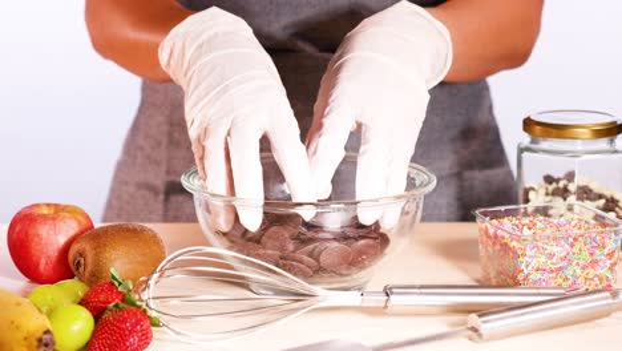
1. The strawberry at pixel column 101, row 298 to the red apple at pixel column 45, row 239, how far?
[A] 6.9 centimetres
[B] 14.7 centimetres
[B] 14.7 centimetres
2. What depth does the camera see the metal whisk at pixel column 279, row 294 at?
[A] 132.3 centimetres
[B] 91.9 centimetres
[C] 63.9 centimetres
[A] 132.3 centimetres
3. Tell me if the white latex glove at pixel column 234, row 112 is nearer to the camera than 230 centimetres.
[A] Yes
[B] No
[A] Yes
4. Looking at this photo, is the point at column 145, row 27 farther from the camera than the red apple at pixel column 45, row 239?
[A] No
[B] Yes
[B] Yes
